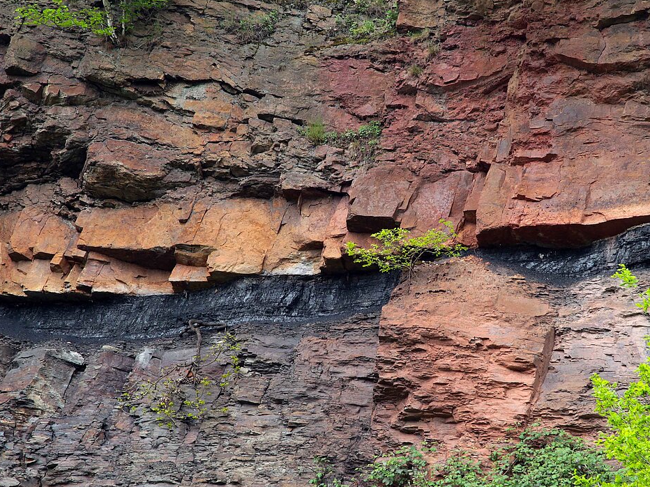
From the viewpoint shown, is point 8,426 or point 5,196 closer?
point 8,426

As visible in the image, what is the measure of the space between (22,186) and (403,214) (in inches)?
259

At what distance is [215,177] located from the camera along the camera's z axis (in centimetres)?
1258

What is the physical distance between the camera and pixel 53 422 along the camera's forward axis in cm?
1131

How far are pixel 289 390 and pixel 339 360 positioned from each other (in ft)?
2.55

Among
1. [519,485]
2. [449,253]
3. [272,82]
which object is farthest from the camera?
[272,82]

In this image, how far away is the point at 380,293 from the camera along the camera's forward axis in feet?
36.5

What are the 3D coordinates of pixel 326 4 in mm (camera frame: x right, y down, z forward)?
(32, -4146, 13948)

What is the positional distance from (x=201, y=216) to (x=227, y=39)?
3214 millimetres

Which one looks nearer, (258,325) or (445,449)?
(445,449)

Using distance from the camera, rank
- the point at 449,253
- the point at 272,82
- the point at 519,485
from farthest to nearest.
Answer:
the point at 272,82
the point at 449,253
the point at 519,485

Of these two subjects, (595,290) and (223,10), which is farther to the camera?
(223,10)

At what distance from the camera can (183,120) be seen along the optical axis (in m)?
12.9

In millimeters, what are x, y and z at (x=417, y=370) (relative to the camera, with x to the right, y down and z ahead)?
(1152, 1589, 9832)

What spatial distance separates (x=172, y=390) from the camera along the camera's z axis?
11027mm

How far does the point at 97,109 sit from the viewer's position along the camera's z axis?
43.1 ft

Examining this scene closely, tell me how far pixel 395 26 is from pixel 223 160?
3.57 metres

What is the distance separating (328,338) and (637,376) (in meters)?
4.11

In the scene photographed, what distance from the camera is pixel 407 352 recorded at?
10.0m

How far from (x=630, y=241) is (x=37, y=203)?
923cm

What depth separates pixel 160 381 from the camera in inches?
444

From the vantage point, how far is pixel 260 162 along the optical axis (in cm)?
1238

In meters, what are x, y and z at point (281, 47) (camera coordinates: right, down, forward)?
(-0.71, -3.27, 13.42)
